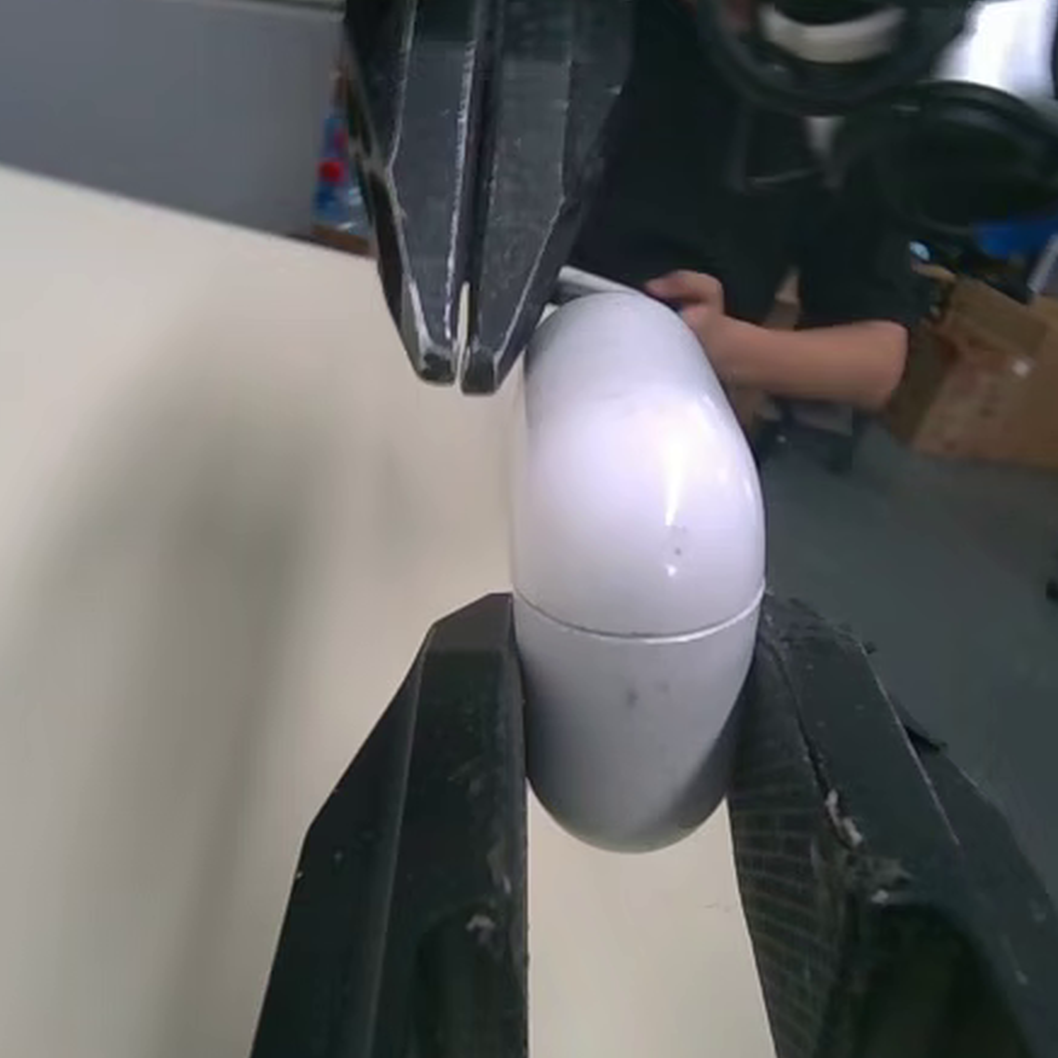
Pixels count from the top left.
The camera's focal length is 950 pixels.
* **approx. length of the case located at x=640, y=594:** 1.9 inches.
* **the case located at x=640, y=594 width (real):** 0.8 inches.
